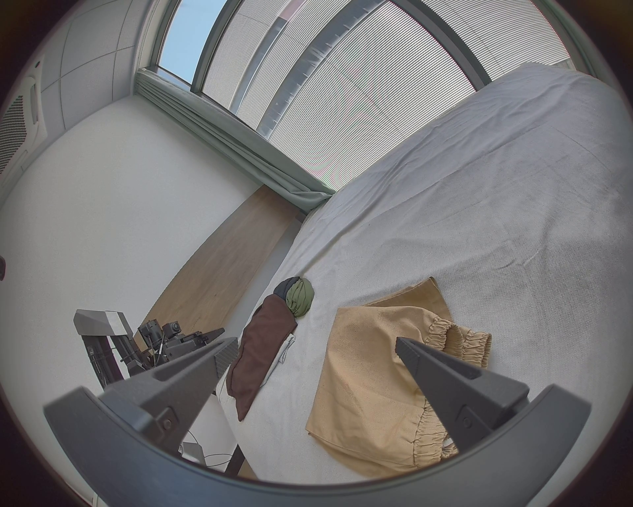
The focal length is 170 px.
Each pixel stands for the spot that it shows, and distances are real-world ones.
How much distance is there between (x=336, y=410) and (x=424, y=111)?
1.347m

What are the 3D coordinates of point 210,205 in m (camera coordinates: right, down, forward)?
(-0.752, -0.343, 1.072)

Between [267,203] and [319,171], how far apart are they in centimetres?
48.3

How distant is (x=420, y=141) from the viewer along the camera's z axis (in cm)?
61.7

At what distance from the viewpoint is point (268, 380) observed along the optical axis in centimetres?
41.1

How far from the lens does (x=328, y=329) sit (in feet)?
1.226

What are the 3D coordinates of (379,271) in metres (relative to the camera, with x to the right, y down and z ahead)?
(0.140, 0.038, 0.364)

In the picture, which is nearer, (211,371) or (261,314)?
(211,371)

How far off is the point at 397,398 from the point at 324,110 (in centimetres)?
133.1

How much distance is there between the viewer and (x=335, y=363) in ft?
0.773

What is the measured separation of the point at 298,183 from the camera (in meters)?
1.268

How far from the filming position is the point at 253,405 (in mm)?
370

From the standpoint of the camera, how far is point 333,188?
1.309 meters

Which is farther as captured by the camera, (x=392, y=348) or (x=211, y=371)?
(x=392, y=348)

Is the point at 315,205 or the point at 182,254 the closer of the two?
the point at 182,254

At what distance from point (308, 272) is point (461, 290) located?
1.751 feet

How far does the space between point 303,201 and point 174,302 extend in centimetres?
110.3

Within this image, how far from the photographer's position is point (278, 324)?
0.522m

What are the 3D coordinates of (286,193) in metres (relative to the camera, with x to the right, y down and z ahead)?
(-0.227, -0.470, 1.289)

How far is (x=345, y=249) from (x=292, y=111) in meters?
1.064

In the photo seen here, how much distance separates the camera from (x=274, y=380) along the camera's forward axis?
392 mm

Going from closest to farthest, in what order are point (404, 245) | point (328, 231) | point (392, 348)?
point (392, 348) → point (404, 245) → point (328, 231)

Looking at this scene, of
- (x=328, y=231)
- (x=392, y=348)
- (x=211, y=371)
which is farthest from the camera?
(x=328, y=231)
